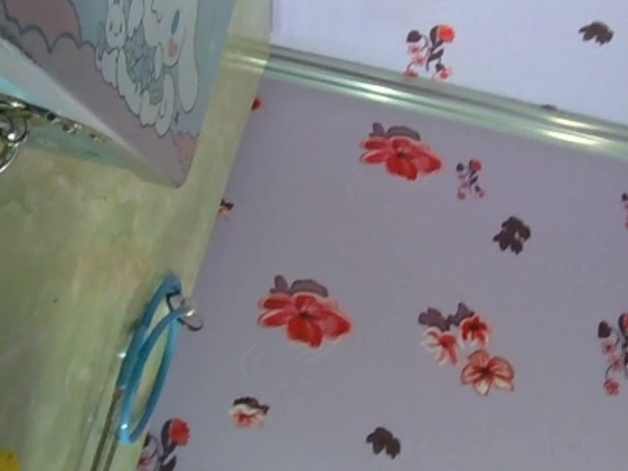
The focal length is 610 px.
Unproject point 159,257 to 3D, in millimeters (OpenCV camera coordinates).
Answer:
(-134, 19, 532)

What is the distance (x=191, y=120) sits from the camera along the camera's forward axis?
0.811 feet

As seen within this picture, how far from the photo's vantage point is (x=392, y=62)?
88.3 cm

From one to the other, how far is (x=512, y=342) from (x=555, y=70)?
371mm

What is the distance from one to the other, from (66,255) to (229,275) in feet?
1.496

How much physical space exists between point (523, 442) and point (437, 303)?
198 millimetres

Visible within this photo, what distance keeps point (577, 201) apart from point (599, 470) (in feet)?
1.203

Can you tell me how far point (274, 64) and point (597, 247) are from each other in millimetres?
531

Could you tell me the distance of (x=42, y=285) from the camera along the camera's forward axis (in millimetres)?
316

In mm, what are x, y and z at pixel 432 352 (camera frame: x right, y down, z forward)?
(151, 148, 771)

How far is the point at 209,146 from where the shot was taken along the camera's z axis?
61.9 cm

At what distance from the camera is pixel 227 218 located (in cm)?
82.2

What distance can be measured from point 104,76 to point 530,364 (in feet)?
2.405

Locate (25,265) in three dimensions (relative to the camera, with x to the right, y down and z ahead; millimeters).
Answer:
(-138, 14, 292)

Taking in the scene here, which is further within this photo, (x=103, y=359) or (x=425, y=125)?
(x=425, y=125)

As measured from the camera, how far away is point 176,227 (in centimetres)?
56.4

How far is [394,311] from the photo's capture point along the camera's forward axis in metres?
0.789

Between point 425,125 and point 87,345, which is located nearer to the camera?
point 87,345

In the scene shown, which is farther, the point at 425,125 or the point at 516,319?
the point at 425,125

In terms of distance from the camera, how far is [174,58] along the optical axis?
20.8cm

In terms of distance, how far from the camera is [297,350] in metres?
0.758

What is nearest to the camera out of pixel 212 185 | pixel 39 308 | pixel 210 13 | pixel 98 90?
pixel 98 90

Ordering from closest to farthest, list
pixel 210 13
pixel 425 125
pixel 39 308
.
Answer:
pixel 210 13, pixel 39 308, pixel 425 125
